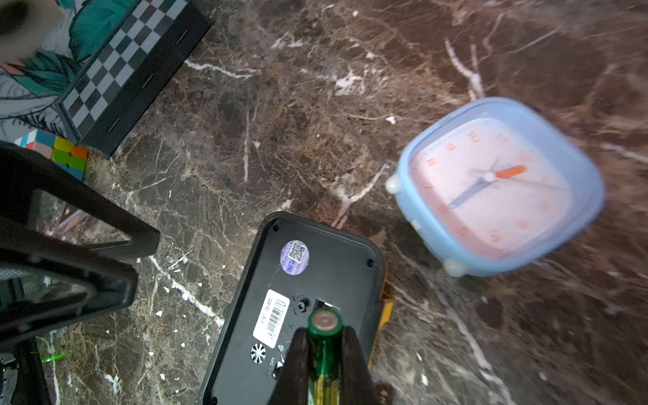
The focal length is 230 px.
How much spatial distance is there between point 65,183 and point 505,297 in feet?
0.89

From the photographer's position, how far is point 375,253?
0.14m

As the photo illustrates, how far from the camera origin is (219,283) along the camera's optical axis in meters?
0.22

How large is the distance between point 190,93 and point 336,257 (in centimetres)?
30.5

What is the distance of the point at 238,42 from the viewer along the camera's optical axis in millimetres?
307

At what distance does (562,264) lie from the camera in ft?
0.48

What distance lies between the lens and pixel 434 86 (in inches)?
7.95

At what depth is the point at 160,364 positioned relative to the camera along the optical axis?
22.3 centimetres

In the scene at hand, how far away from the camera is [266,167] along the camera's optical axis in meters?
0.24

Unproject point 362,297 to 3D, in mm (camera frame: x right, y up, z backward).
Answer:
(26, -53, -146)

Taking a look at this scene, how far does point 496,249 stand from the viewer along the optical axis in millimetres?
127

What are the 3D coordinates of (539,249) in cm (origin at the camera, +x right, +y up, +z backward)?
(11.1, -2.0, -11.5)

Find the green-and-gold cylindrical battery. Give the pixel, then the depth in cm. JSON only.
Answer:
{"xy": [324, 353], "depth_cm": 8.4}

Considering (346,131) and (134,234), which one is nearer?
(134,234)

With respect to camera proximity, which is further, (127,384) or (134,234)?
(127,384)

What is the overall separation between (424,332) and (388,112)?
0.563 ft

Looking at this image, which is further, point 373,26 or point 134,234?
point 373,26

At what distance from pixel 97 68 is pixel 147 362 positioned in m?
0.39

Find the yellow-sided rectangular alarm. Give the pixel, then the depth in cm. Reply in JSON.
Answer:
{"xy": [336, 273], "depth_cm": 15.4}
